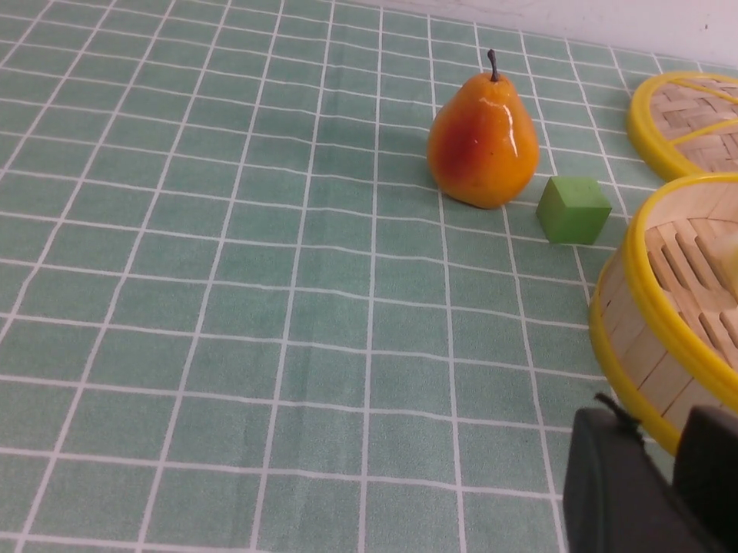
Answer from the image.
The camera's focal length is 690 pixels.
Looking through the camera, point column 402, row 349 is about 16 inches away.
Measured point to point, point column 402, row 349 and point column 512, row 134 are 7 inches apart.
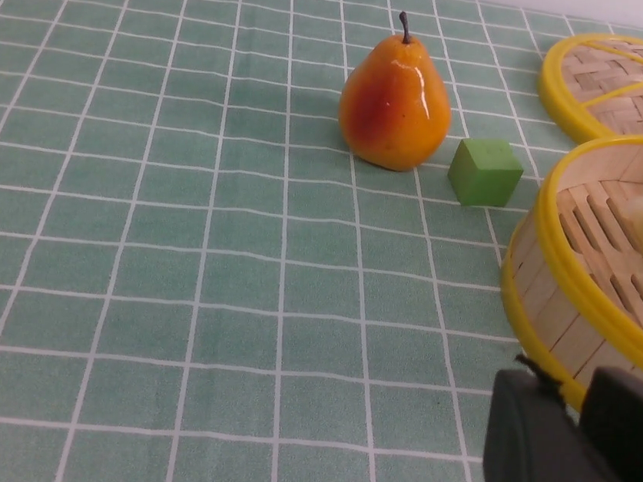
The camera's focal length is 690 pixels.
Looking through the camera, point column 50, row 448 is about 12 inches away.
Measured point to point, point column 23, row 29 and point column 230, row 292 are 12 inches apart.
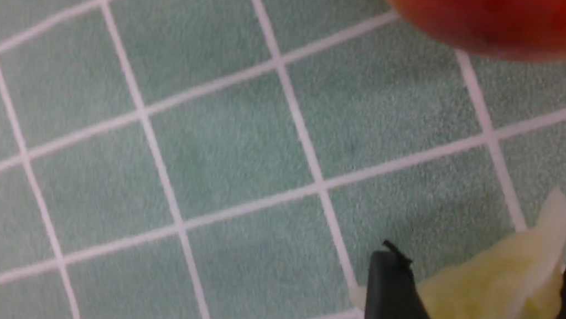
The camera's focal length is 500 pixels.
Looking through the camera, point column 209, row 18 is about 6 inches away.
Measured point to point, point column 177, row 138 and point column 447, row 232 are 3 inches apart.
